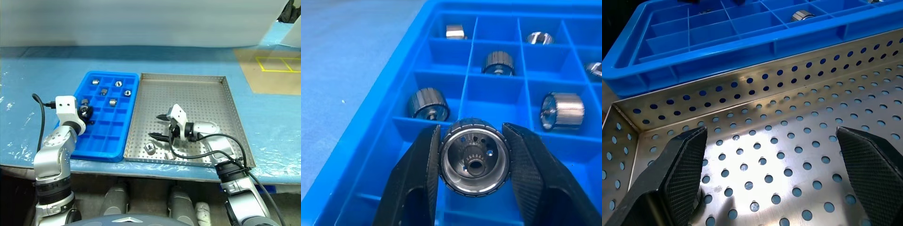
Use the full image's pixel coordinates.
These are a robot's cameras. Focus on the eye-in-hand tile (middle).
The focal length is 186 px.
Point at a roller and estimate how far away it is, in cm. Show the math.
Pixel: (474, 156)
Opposite edges: (474, 118), (475, 196)
Size in the image = √((475 − 474)² + (196 − 118)²) = 78 px
True size ≈ 3.9 cm
Distance from the camera = focal length × true size ÷ size in the image = 186 × 3.9 ÷ 78 = 9.3 cm
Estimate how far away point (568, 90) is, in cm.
15.8
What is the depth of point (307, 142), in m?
0.185
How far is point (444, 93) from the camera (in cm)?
18.2
